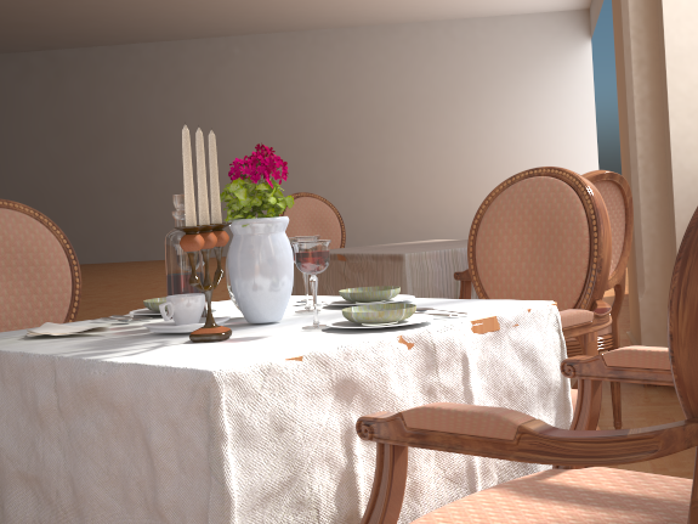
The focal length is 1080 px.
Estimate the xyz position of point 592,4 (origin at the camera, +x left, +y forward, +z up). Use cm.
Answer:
(-400, 1725, 422)

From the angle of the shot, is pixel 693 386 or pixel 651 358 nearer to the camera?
pixel 693 386

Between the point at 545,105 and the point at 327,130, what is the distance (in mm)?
3943

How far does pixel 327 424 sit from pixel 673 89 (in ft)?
10.8

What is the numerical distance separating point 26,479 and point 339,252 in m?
2.64

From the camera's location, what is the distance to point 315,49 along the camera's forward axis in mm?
19347

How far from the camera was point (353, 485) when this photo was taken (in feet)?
4.93

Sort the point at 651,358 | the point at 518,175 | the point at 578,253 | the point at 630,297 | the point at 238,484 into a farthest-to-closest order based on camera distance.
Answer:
the point at 630,297 → the point at 518,175 → the point at 578,253 → the point at 651,358 → the point at 238,484

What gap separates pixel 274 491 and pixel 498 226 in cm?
131

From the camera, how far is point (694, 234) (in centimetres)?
112

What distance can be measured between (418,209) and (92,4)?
260 inches

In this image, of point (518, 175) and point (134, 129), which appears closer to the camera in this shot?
point (518, 175)

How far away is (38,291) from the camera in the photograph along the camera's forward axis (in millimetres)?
2540

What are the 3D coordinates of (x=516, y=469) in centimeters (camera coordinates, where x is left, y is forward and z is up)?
(-28, 179, -34)

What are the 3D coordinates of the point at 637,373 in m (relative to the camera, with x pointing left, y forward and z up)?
(-0.44, 1.63, -0.17)

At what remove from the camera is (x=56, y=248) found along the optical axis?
2.59 m

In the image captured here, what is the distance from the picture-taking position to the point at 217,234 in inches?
66.9

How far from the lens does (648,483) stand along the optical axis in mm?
1594

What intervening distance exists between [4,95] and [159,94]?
3.01m

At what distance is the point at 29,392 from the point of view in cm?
165

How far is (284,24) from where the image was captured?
61.1 ft

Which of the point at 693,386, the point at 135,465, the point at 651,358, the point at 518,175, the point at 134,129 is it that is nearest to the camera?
the point at 693,386

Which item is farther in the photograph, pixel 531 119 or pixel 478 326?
pixel 531 119
